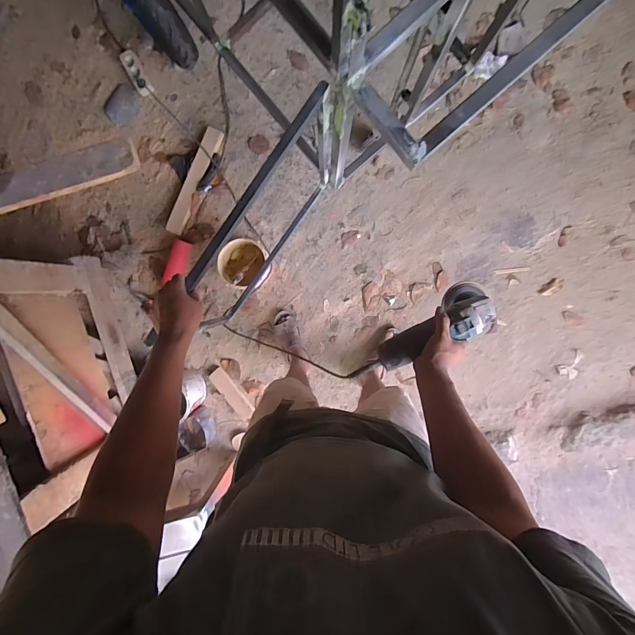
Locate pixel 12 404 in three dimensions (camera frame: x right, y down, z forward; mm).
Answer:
(-1004, 286, 1172)

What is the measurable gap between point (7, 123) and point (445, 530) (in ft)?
6.769

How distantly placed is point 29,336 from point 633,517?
7.525ft

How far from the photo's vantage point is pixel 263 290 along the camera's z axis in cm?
150.3

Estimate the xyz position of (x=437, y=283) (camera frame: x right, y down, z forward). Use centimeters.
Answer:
(49.7, -14.2, 147.2)

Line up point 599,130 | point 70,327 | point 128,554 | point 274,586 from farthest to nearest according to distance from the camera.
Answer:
point 599,130
point 70,327
point 128,554
point 274,586

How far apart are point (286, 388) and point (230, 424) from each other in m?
0.869

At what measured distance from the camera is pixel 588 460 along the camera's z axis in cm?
145.6

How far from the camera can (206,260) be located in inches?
25.21

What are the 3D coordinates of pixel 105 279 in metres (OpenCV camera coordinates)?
(-0.802, -0.143, 1.345)

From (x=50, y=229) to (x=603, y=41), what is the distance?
2.383 m

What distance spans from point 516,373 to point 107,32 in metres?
2.159

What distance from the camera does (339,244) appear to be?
147.6 cm

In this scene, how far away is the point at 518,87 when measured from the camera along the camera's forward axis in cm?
140.0

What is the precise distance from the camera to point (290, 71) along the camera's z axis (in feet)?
4.717

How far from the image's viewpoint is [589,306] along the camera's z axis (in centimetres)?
144.4

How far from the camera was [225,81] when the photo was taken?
4.676 feet

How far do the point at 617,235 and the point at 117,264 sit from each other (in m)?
2.040

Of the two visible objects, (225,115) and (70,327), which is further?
(225,115)

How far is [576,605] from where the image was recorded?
219 millimetres

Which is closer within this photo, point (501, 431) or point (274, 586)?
point (274, 586)

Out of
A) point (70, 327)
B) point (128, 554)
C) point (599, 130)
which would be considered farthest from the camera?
point (599, 130)

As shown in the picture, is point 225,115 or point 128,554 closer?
point 128,554
